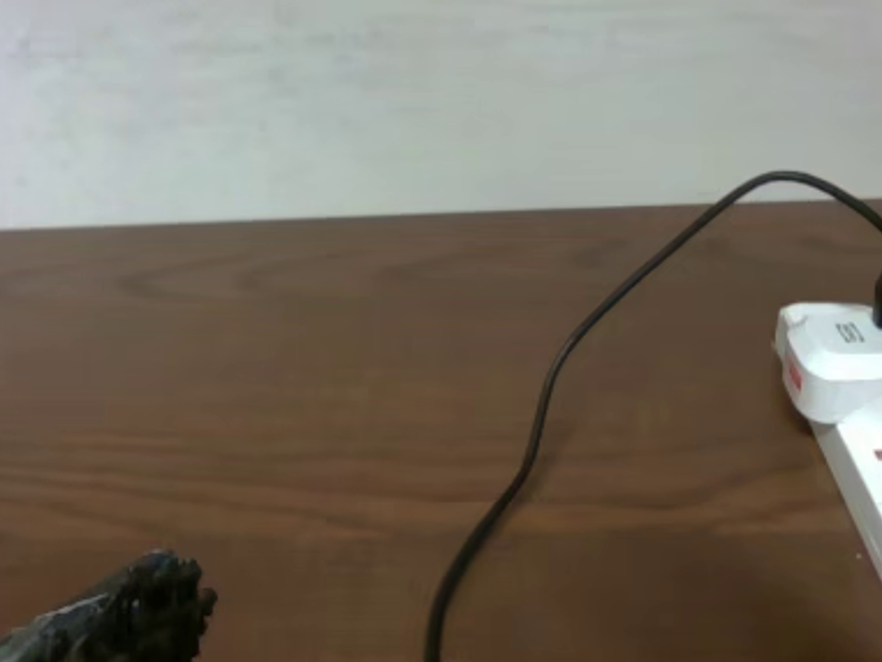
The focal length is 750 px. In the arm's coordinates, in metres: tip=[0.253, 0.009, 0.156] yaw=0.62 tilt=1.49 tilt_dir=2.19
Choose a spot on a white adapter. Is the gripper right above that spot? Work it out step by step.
White adapter: at (869, 376)
Where the gripper would land: below the picture
Error right in the picture ≈ 0.136 m
Error up in the picture ≈ 0.206 m
Picture right, in the arm's axes = (cos(yaw), sin(yaw)) = (cos(0.62), sin(0.62)) = (0.814, 0.581)
Picture up, in the arm's axes = (-sin(yaw), cos(yaw)) = (-0.581, 0.814)
Move = error right * picture right + error up * picture up = 0.136 * (0.814, 0.581) + 0.206 * (-0.581, 0.814) = (-0.009, 0.247) m
Goal = tip + move = (0.253, 0.009) + (-0.009, 0.247) = (0.244, 0.256) m
Distance to move = sqrt((-0.009)^2 + 0.247^2) = 0.247 m
Lined up (within 0.02 m)? 0.247 >= 0.02, so no
